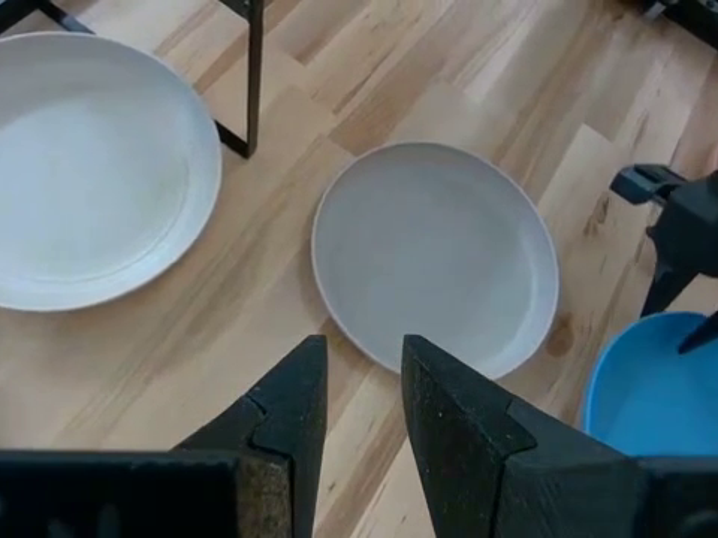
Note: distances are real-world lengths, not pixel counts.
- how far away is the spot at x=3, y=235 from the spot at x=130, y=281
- 0.093 m.
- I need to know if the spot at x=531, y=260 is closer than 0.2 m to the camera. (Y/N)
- N.
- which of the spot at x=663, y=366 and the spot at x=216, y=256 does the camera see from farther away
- The spot at x=663, y=366.
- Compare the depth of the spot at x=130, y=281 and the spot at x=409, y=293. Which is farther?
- The spot at x=409, y=293.
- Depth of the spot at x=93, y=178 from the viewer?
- 0.325 m.
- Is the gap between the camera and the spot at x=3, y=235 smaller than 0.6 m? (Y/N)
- Y.
